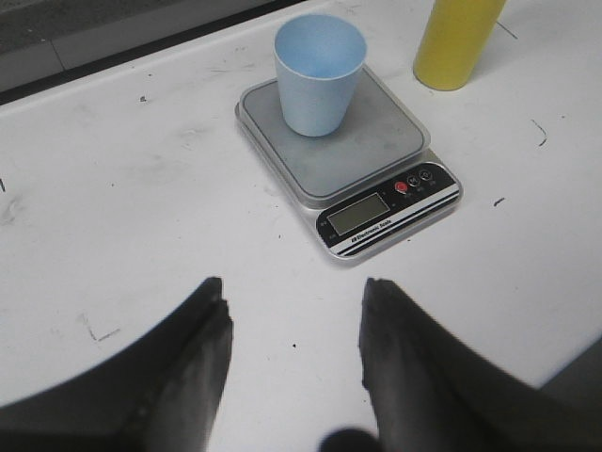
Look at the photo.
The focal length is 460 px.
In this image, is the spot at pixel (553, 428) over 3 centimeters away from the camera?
yes
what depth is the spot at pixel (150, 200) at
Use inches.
16.7 inches
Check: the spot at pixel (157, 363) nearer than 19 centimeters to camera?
yes
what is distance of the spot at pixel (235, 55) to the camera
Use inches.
20.9 inches
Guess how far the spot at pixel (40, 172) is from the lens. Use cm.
43.3 centimeters
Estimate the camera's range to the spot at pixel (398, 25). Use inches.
22.7 inches
